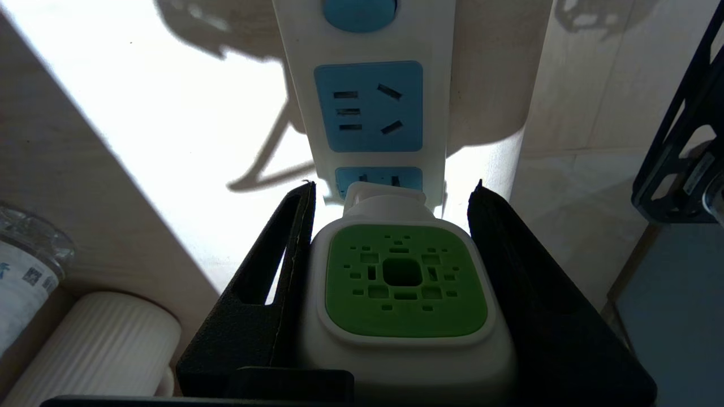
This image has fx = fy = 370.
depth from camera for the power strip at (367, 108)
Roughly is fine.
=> Depth: 12 centimetres.
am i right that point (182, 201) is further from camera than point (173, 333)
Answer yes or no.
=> no
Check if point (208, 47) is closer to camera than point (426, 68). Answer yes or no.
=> no
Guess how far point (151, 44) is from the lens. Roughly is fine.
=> Looks like 14 centimetres.
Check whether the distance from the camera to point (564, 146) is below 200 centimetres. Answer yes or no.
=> yes
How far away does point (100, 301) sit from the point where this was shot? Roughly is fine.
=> Point (100, 301) sits about 29 centimetres away.
